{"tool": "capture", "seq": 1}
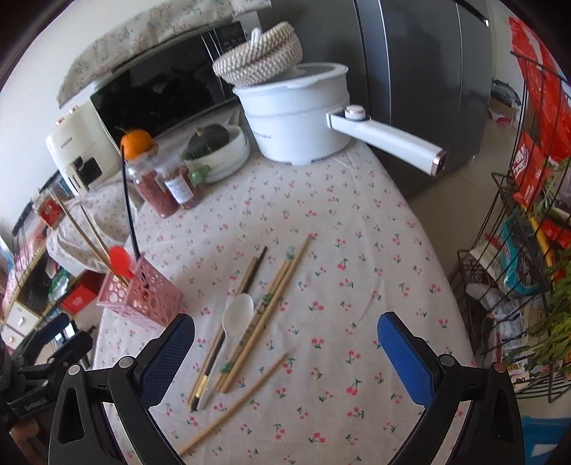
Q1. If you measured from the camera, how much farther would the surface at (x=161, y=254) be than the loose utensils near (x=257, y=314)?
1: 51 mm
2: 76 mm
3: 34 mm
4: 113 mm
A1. 4

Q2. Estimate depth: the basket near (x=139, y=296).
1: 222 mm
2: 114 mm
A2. 1

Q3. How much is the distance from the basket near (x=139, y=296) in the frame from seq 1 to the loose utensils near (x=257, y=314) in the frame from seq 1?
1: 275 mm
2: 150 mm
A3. 2

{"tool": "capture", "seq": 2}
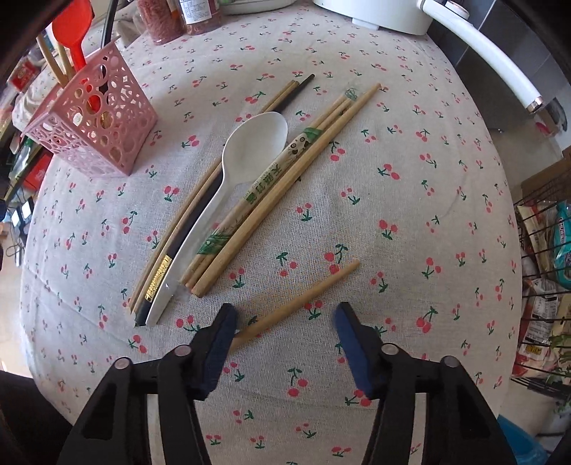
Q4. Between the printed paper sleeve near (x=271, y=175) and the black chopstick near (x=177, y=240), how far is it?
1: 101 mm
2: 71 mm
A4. 2

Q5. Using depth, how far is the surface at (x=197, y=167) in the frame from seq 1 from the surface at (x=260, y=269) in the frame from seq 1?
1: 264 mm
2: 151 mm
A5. 1

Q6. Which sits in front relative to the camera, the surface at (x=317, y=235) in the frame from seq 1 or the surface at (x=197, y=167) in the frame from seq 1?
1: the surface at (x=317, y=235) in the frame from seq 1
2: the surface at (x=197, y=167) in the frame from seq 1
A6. 1

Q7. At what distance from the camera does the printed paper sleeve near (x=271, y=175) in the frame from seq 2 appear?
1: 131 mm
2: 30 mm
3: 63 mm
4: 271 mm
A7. 1

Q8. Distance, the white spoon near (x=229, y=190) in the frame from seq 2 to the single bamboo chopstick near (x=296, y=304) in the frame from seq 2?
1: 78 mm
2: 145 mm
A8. 1

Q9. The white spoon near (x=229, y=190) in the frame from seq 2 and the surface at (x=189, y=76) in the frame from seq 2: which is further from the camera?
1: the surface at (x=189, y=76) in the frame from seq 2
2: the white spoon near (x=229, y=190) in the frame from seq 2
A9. 1

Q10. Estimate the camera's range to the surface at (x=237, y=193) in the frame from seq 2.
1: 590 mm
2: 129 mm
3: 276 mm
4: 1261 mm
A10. 2

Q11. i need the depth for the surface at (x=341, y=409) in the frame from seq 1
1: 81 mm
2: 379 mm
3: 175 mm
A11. 3

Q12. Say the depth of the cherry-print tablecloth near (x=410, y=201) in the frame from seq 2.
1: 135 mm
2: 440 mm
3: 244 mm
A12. 1

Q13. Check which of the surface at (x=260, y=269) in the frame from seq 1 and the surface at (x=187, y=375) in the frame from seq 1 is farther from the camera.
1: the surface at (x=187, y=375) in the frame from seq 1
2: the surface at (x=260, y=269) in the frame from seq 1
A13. 2

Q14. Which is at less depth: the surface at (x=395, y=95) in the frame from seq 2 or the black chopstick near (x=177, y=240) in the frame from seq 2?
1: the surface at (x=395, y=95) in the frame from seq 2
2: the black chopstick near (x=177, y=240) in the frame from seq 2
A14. 2

